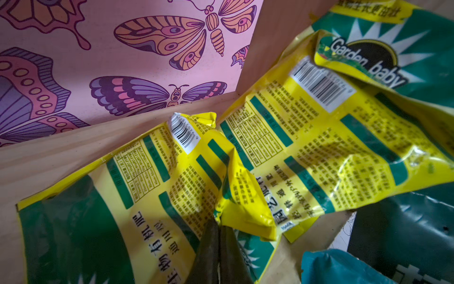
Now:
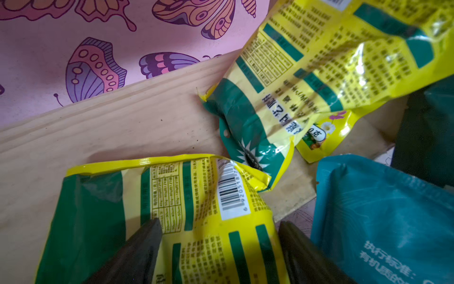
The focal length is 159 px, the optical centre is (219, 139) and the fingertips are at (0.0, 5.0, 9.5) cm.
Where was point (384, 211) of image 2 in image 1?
out of view
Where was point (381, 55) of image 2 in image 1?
[369, 171]
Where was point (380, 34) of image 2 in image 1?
[364, 148]
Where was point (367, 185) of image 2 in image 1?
[349, 279]
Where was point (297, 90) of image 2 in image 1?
[291, 186]
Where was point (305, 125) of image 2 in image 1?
[298, 224]
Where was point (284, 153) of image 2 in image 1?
[274, 245]
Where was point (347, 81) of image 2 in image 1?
[339, 188]
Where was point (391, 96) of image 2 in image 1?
[372, 203]
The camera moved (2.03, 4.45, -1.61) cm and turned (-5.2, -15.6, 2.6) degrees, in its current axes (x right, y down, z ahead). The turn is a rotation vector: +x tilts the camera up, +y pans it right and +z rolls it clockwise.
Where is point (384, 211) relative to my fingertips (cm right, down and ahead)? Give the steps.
Match in image 1: out of view, so can't triangulate
Depth: about 8.7 cm
Right of the camera: about 9.1 cm
Down from the camera: about 3.7 cm
Offset = (right, down, depth) - fingertips = (9.1, 3.7, 8.7) - (0.0, 5.0, 9.5) = (9.1, -1.3, -0.8) cm
Between the fingers? no
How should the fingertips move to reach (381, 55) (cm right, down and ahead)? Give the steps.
Match in image 1: (369, 171)
Lens distortion: small
With the camera's turn undone = (369, 171) rotated by (5.2, 15.6, -2.6) degrees = (481, 155)
Shift in x = 481 - 381 = 100 px
Pixels from centre = 481 - 219 = 262 px
Depth = (focal length * move right - pixels from centre * move ahead) / shift = (159 * 2.03 - 262 * (-1.61)) / 100 = (322.77 - (-421.82)) / 100 = 744.59 / 100 = 7.4 cm
Right of the camera: about 7.5 cm
Down from the camera: about -3.7 cm
Offset = (right, down, depth) - fingertips = (7.5, -3.7, 7.4) - (0.0, 5.0, 9.5) = (7.5, -8.7, -2.1) cm
Between the fingers? no
